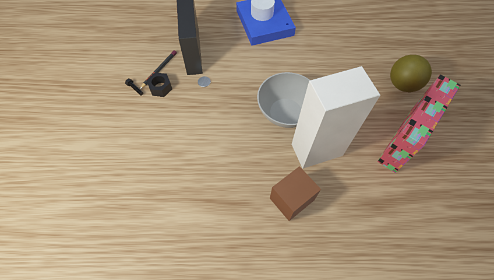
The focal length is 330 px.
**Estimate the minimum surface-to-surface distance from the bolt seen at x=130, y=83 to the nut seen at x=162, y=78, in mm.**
Around 13 mm

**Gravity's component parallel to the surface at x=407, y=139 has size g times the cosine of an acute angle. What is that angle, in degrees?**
Around 1°

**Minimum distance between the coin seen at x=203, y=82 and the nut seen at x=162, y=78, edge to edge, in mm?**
Around 48 mm

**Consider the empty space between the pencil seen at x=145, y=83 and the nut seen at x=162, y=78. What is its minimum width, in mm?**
Around 4 mm

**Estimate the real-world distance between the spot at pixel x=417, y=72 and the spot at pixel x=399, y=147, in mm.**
Around 160 mm

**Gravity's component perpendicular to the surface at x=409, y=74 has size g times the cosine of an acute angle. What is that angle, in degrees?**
Around 50°

